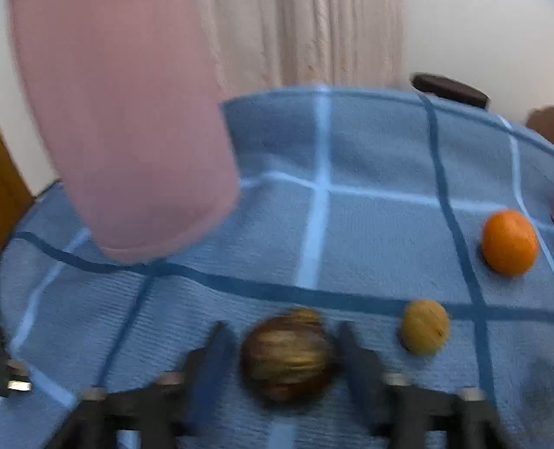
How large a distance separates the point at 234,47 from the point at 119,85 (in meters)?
0.965

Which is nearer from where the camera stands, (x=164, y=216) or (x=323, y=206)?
(x=164, y=216)

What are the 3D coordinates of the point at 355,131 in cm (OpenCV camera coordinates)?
(6.8, -8.3, 21.7)

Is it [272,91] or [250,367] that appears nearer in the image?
[250,367]

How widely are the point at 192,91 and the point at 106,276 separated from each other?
13.7 cm

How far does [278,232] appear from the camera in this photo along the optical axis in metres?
0.173

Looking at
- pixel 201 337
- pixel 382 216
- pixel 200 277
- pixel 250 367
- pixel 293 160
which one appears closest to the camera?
pixel 250 367

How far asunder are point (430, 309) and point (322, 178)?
0.475 feet

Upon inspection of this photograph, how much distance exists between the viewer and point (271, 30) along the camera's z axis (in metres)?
0.898

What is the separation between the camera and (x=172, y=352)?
0.116 meters

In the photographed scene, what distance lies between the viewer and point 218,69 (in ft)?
2.789

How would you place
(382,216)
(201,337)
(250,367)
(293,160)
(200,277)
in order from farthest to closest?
(293,160), (382,216), (200,277), (201,337), (250,367)

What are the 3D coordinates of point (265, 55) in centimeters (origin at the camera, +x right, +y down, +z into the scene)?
(-4.8, -71.2, 95.1)

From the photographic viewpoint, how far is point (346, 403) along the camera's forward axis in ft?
0.303

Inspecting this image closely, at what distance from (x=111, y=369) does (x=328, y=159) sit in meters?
0.224

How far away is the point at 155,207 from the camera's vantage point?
15.2 centimetres

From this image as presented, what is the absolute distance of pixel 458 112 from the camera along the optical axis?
0.206 meters

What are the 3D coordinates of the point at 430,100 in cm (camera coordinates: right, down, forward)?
(15.2, -13.1, 21.6)

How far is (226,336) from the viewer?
10.2 cm

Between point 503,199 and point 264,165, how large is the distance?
0.750 feet

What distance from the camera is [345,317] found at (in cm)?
12.4

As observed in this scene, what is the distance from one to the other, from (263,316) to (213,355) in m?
0.047

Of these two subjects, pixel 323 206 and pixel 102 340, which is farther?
pixel 323 206
